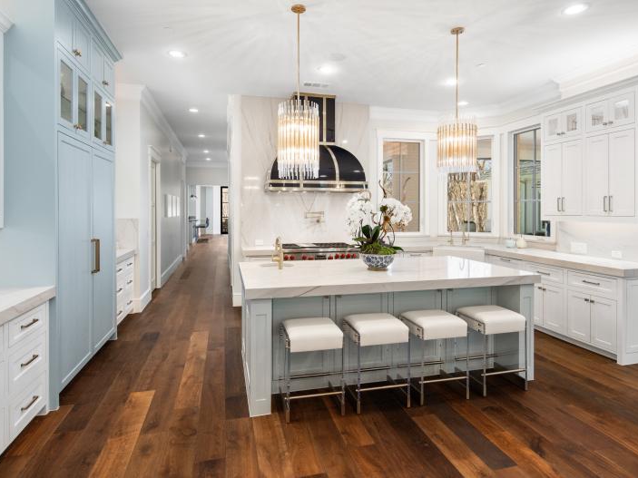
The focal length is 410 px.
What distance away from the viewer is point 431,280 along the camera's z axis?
2.88 m

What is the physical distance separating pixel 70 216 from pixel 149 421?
1.56 meters

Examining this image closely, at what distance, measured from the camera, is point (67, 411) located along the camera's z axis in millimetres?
2687

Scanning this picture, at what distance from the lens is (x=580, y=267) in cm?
397

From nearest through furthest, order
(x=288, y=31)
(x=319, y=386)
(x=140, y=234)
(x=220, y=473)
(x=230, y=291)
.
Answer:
(x=220, y=473)
(x=319, y=386)
(x=288, y=31)
(x=140, y=234)
(x=230, y=291)

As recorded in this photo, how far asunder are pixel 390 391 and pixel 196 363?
5.65 feet

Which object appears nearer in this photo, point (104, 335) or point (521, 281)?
point (521, 281)

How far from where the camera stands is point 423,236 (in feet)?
21.3

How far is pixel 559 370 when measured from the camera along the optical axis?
3.47m

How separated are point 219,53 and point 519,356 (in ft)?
12.8

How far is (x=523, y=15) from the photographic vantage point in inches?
133

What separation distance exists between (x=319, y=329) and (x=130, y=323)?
3250 mm

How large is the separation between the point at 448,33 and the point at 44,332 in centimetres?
398

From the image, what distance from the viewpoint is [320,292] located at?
2.69 metres

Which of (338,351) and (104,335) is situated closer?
(338,351)

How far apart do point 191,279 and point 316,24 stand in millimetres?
5737

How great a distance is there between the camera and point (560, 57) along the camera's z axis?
4.28m

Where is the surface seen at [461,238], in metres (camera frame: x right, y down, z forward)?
(2.20, -0.01, 6.34)

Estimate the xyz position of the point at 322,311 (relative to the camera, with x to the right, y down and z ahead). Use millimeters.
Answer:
(25, 535, 2990)

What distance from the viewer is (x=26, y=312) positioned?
238cm

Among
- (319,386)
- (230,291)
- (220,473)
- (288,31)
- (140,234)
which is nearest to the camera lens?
(220,473)

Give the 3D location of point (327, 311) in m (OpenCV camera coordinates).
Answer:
(0.06, 0.54, 3.00)
